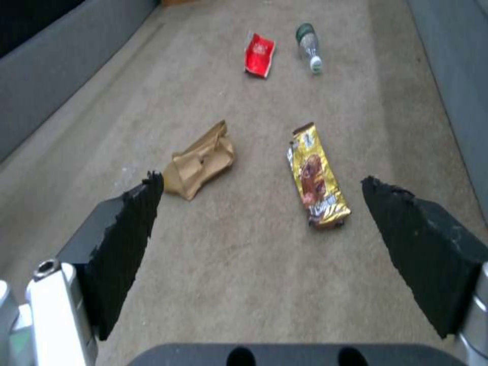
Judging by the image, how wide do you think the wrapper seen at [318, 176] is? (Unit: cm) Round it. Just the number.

7

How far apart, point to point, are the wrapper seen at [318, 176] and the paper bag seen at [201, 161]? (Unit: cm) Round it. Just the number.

25

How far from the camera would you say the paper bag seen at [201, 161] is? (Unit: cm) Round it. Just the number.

55

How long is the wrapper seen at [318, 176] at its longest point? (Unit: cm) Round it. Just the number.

20

